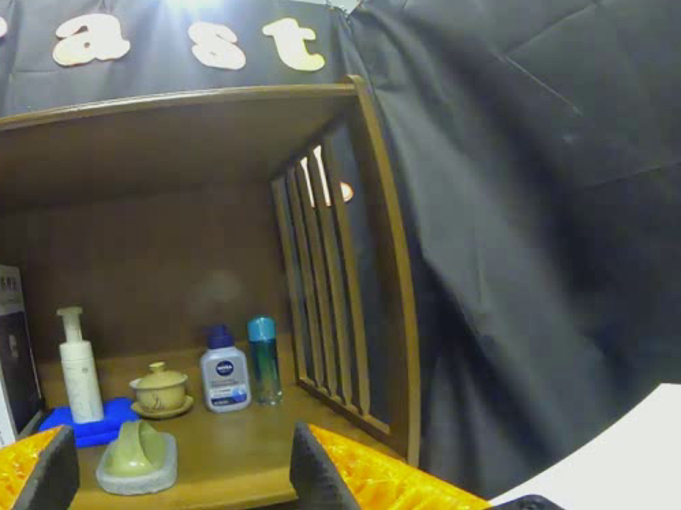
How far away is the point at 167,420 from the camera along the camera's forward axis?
1.716ft

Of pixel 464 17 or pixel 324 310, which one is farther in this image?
pixel 464 17

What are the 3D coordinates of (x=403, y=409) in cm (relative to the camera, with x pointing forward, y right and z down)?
(36.7, 6.3, 15.0)

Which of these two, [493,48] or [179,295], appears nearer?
[179,295]

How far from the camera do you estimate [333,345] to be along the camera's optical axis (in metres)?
0.550

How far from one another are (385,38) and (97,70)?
901 mm

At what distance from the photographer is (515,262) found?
101.6cm

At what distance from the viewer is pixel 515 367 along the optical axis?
3.206 feet

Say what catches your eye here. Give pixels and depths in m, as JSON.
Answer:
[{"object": "wooden cabinet", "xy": [111, 156], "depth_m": 0.407}, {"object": "countertop", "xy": [235, 469], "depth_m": 0.382}]

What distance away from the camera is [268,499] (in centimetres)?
32.6

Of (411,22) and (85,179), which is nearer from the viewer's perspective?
(85,179)

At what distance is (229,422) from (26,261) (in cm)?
40.9

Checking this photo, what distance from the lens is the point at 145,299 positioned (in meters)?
0.616

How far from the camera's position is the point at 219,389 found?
0.555 meters

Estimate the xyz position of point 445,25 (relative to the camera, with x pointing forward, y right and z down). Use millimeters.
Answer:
(1079, 353, -710)

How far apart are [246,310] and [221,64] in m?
0.755

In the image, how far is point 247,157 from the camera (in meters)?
0.530

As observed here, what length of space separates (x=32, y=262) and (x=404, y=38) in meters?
1.243
